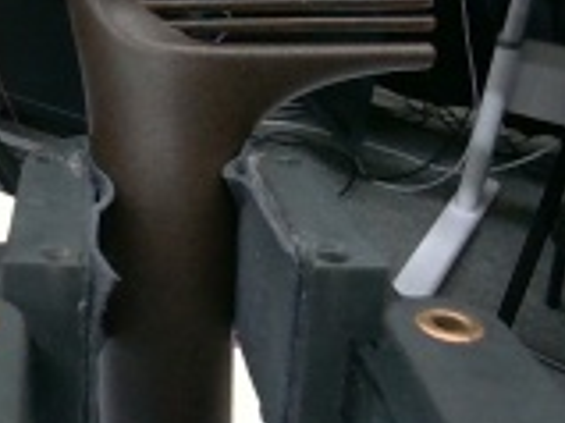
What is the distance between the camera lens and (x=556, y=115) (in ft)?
5.162

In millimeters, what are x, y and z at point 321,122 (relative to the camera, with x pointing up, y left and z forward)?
(216, -85, 1924)

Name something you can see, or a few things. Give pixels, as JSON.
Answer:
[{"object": "brown comb", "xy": [183, 90]}]

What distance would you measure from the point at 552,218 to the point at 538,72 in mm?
578

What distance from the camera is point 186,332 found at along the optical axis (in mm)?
91

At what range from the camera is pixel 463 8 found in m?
1.703

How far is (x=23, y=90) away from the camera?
1.852 meters

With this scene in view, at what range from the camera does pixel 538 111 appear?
62.32 inches

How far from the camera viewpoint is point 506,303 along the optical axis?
3.636 feet

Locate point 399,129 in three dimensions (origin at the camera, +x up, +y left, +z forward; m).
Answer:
(0.209, -0.281, 2.055)

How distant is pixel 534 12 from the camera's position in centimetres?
153.4

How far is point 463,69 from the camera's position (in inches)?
73.94
